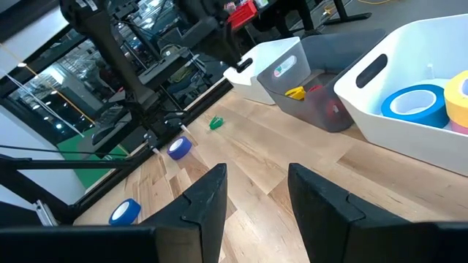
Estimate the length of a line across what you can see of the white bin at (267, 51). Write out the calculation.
True span ≈ 15.9 cm
Edges: (243, 97), (278, 40)
Span in the image = √((278 - 243)² + (97 - 40)²) = 67 px
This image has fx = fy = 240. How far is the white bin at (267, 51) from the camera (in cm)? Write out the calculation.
Depth = focal length · true span / span in the image = 240 · 15.9 / 67 = 57.0 cm
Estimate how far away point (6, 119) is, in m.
2.975
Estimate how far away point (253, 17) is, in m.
2.301
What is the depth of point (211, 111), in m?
0.708
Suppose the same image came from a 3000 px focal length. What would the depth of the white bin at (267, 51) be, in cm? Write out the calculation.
Depth = focal length · true span / span in the image = 3000 · 15.9 / 67 = 711.9 cm
